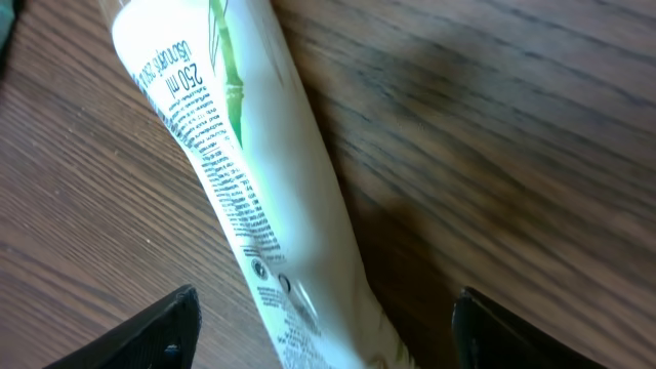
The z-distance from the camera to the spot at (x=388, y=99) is 4.6 inches.
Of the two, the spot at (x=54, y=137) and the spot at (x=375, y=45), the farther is the spot at (x=54, y=137).
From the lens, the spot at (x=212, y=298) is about 6.4 inches away.
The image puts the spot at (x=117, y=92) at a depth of 5.9 inches.
